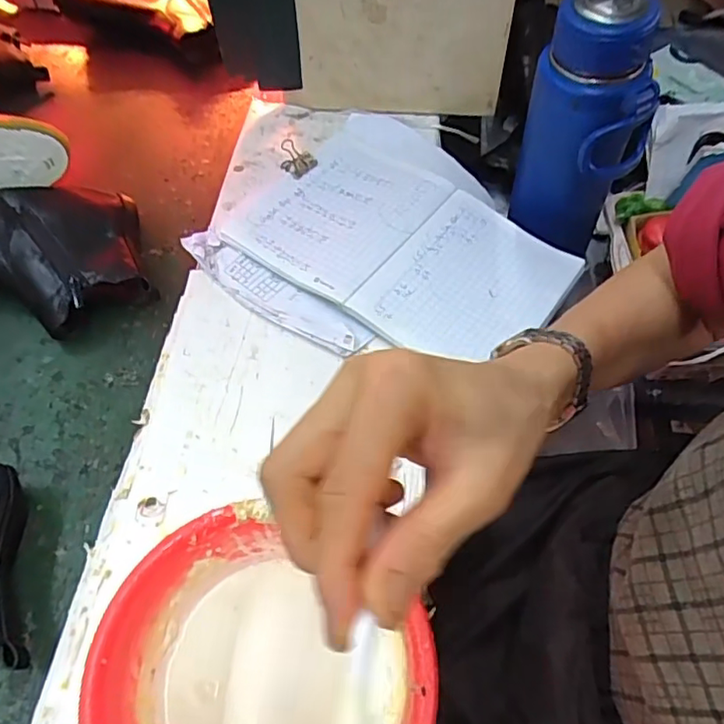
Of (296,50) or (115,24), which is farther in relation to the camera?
(115,24)

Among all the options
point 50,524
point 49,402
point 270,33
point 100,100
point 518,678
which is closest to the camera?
point 518,678

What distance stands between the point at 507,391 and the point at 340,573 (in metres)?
0.095

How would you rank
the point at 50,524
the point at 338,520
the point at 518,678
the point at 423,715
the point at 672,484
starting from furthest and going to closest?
the point at 50,524, the point at 518,678, the point at 423,715, the point at 672,484, the point at 338,520

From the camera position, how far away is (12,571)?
456 mm

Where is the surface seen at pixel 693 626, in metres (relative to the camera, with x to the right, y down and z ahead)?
(0.149, 0.119, 0.264)

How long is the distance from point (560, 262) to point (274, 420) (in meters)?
0.334

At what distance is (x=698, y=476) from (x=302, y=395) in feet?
1.034

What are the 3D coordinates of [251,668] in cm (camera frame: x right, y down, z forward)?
(-7.2, 20.0, 38.3)

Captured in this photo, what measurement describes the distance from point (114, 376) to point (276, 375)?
16.3 cm

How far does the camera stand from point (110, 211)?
0.608 metres

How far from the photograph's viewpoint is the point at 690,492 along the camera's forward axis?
0.269 m

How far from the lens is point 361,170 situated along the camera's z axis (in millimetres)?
640

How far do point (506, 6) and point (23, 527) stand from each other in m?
0.655

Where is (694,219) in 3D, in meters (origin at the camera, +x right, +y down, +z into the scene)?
(0.182, -0.078, 0.322)

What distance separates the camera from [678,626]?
0.884 ft

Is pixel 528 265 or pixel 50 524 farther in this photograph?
pixel 528 265

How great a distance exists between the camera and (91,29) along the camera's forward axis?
0.849 m

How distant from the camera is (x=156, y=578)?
362 mm

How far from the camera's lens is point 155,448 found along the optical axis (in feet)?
1.556

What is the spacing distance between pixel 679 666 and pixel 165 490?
1.165 feet

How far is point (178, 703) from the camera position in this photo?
0.375 meters
